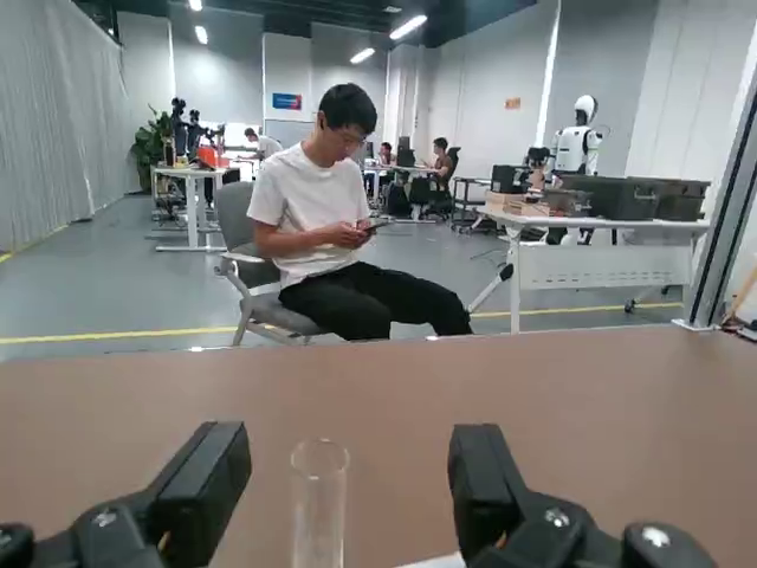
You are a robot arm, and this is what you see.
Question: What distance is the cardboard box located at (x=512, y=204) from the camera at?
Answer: 2427 mm.

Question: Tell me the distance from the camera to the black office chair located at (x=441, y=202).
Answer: 5848 mm.

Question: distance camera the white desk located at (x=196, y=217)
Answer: 4447 mm.

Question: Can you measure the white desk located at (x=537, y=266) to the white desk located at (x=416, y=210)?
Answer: 3522 mm.

